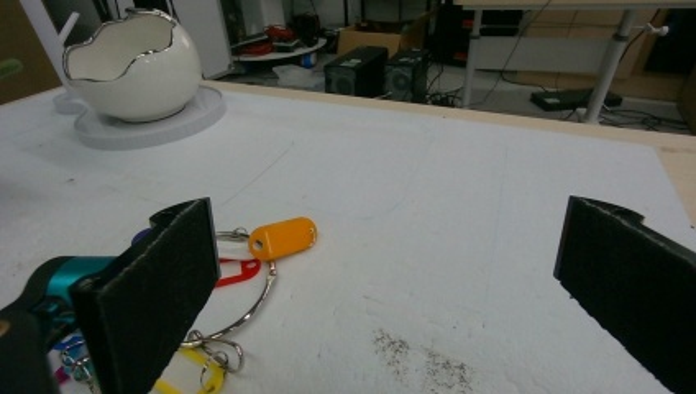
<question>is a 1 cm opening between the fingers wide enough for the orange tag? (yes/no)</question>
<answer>no</answer>
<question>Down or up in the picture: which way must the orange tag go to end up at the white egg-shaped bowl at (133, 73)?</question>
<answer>up</answer>
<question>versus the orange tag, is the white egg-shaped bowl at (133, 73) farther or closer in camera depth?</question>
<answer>farther</answer>
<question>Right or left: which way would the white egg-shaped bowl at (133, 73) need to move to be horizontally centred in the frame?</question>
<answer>right</answer>
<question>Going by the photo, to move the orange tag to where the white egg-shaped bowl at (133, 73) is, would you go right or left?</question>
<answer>left</answer>
